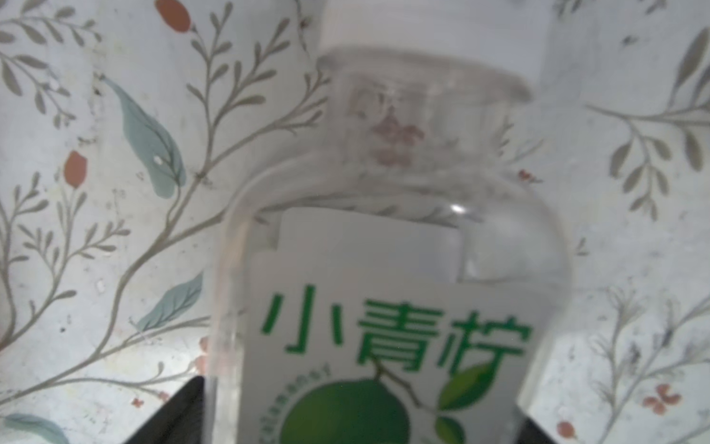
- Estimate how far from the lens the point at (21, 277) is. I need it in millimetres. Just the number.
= 97
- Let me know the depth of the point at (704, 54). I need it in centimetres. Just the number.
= 8.7
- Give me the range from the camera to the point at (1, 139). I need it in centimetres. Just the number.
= 8.5
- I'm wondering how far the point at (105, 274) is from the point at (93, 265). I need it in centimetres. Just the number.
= 0.4
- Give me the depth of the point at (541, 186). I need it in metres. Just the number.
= 0.095
